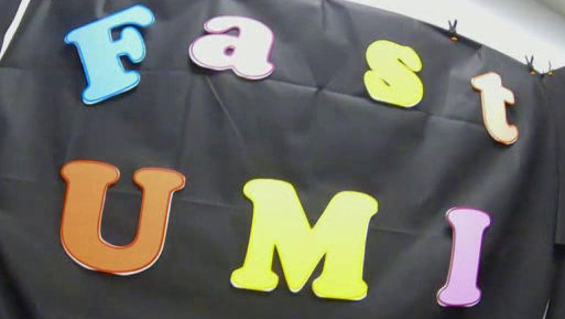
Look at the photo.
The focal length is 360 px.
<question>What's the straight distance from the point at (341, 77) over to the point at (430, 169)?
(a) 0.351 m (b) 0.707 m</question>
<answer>a</answer>
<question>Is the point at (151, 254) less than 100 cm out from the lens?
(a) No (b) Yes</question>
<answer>b</answer>
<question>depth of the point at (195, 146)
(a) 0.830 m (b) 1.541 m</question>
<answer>a</answer>
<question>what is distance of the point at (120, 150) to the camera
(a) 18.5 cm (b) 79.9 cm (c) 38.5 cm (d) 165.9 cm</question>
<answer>b</answer>
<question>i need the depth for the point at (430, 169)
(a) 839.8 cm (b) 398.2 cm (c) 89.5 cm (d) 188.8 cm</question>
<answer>c</answer>
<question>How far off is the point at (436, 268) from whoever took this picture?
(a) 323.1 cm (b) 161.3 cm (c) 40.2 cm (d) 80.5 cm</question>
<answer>d</answer>
